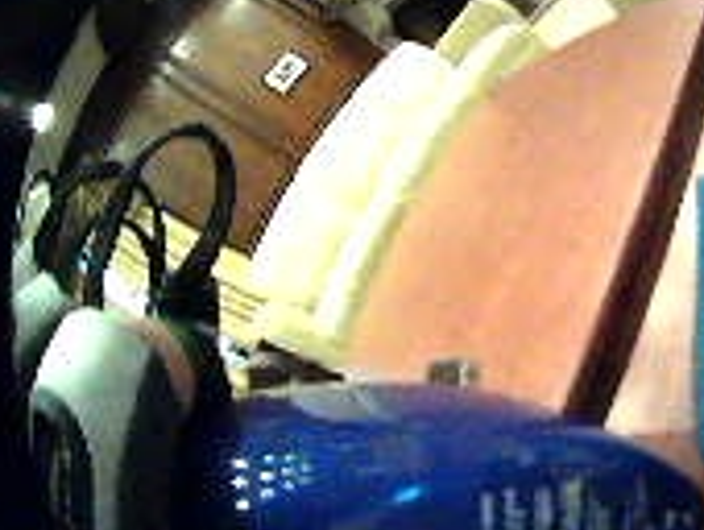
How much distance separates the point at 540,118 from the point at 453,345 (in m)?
0.310

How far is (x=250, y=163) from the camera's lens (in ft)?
8.225

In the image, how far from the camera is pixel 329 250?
1.259 m

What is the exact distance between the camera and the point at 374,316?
558 millimetres

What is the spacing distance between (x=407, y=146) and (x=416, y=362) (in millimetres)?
976

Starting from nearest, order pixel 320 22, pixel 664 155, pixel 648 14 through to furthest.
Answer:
1. pixel 664 155
2. pixel 648 14
3. pixel 320 22

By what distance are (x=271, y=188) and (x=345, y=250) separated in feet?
5.112

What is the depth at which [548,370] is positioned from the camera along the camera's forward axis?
0.164m

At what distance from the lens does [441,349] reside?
30.7 centimetres

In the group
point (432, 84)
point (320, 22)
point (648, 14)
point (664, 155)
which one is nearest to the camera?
point (664, 155)

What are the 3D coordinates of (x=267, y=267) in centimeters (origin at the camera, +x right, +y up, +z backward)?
(-35.4, -0.6, -137.4)

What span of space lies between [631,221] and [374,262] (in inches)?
36.35

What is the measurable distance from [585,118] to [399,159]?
0.939 metres

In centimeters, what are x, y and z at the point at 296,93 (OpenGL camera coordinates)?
(-54.3, 130.3, -242.5)

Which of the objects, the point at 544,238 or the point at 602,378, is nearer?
the point at 602,378

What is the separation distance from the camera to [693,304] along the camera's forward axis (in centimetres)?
8.4

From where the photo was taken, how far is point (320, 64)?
2387 millimetres

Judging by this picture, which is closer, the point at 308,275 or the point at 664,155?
the point at 664,155

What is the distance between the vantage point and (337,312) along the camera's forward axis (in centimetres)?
106.3

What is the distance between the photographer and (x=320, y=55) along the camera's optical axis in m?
2.378

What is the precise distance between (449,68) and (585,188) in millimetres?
1270

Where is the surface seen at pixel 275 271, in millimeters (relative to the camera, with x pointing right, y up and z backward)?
(-309, -22, -1331)

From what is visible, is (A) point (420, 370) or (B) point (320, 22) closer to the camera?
(A) point (420, 370)
